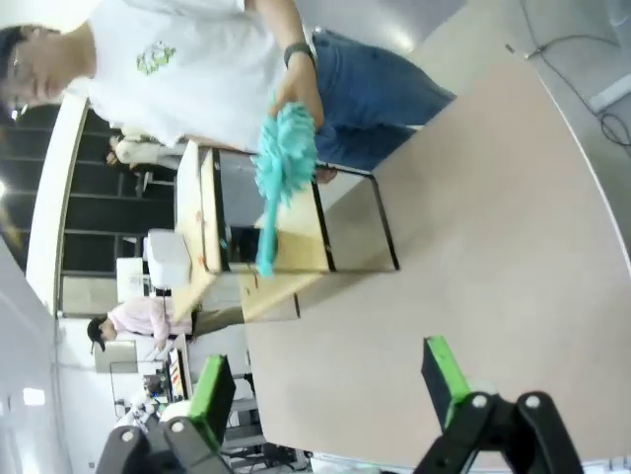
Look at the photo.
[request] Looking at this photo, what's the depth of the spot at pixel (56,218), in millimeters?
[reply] Approximately 5231 millimeters.
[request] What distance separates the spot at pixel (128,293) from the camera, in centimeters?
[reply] 474 centimeters from the camera.
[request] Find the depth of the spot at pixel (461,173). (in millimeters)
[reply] Close to 537 millimeters.
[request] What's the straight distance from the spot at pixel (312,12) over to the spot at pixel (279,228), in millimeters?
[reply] Around 2569 millimeters.
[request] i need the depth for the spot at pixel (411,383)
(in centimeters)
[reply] Somewhere near 61 centimeters.
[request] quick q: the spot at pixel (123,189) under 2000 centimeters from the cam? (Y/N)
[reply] Y
